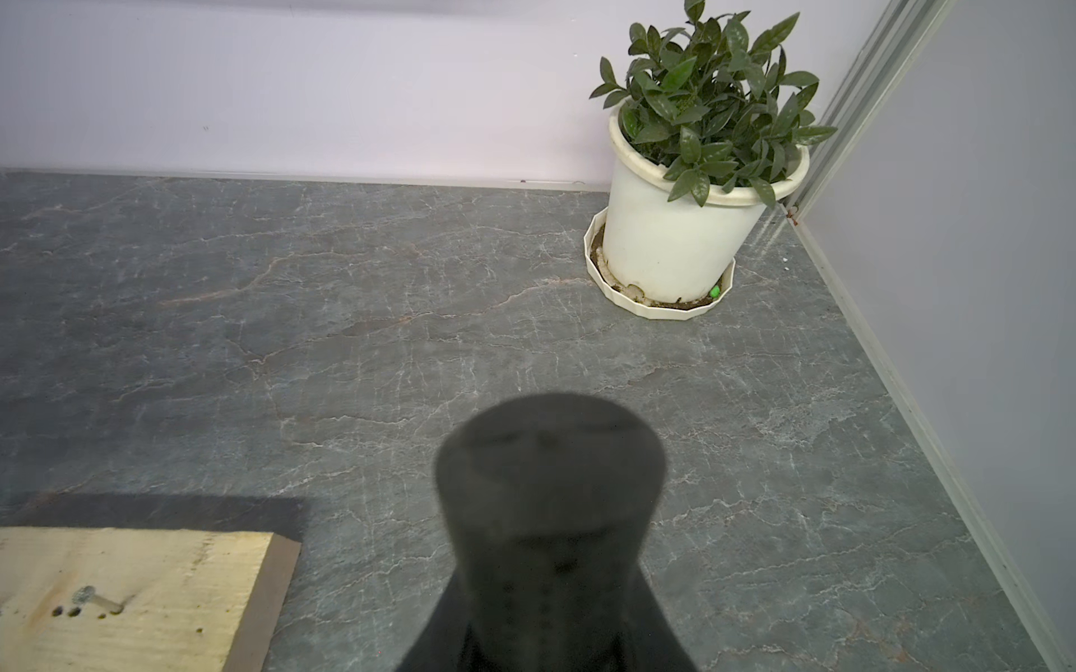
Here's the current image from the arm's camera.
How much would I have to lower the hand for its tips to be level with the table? ~7.7 in
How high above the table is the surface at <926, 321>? ~1.6 in
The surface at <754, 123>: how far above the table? ~6.9 in
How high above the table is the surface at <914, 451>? ~0.0 in
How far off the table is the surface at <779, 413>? ~0.0 in
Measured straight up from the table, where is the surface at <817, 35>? ~6.5 in
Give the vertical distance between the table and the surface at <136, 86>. ~3.2 in
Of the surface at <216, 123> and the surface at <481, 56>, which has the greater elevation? the surface at <481, 56>
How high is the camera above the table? ~11.9 in
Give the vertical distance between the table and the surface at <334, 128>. ~1.8 in
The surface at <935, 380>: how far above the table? ~0.7 in
